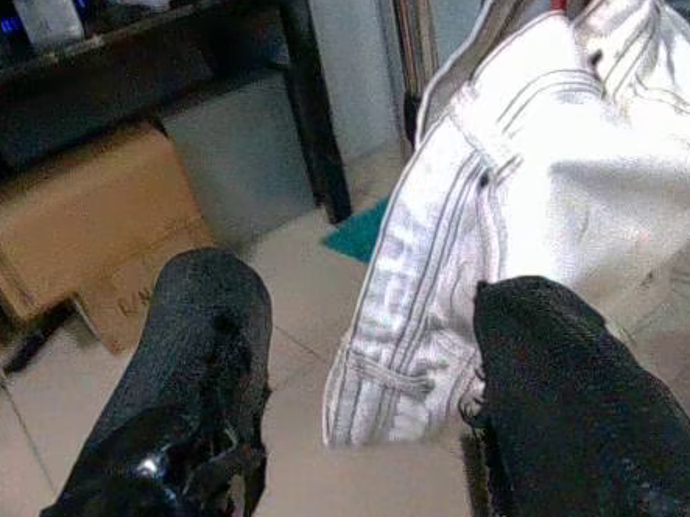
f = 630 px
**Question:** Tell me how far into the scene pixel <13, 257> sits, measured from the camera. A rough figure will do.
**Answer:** 116 cm

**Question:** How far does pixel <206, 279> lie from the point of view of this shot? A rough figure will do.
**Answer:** 8 cm

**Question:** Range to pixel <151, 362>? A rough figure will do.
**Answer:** 7 cm

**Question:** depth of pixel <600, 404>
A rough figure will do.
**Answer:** 7 cm

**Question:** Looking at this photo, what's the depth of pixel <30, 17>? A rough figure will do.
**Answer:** 115 cm

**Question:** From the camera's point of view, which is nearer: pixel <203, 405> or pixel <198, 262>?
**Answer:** pixel <203, 405>

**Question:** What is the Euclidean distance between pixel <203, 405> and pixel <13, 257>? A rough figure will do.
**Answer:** 125 cm

